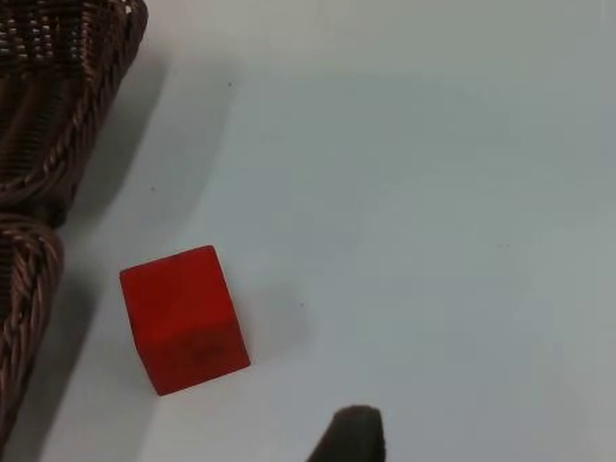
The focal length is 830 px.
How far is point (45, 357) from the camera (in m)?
0.44
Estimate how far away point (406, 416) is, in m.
0.42
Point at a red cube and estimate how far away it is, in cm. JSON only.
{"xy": [184, 316], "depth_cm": 39.8}
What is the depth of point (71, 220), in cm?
50.3
